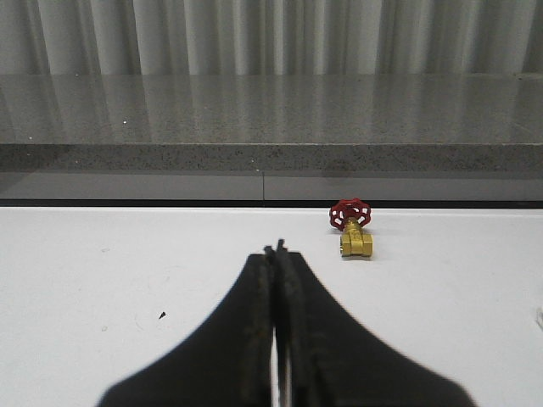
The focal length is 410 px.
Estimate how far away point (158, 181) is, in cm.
60.5
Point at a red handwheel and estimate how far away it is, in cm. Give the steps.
Position in the image: (348, 208)
Edges: (329, 215), (370, 212)
Apparent size = sqrt((370 - 329)**2 + (215 - 212)**2) = 41 px
Real size ~ 5.0 cm
Depth = focal length * real size / apparent size = 410 * 5.0 / 41 = 50.0 cm
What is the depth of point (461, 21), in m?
1.041
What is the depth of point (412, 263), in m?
0.468
